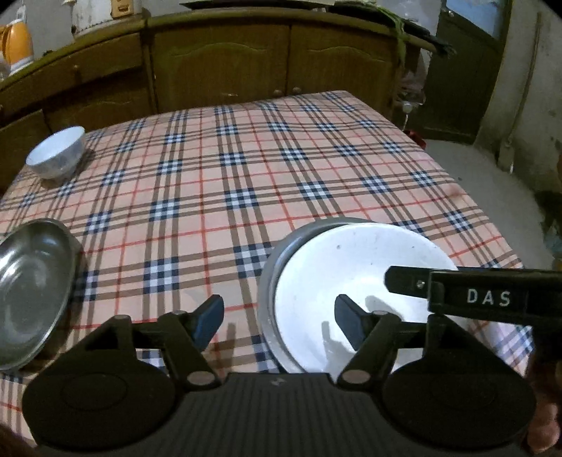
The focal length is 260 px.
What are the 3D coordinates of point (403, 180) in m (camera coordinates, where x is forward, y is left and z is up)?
(0.390, -0.201, 0.097)

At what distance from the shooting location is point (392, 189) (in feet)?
1.23

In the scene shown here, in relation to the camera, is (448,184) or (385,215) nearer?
(385,215)

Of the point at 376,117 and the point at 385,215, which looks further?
the point at 376,117

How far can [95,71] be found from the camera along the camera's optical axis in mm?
470

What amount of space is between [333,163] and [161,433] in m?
0.42

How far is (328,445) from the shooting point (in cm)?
3.9

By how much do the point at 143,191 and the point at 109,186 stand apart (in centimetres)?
7.3

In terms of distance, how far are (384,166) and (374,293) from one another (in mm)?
288

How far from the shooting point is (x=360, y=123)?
20.60 inches

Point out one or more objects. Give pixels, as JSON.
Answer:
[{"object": "bowl", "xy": [57, 156]}]

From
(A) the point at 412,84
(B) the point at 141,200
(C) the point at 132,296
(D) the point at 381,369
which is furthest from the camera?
(A) the point at 412,84

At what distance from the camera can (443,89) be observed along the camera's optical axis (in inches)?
51.69

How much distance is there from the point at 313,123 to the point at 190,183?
0.30 metres

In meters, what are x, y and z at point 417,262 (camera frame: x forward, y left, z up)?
(0.195, -0.113, -0.019)

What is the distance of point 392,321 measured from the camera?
3.67 inches

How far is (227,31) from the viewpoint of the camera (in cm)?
52.1

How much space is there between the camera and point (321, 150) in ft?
1.43
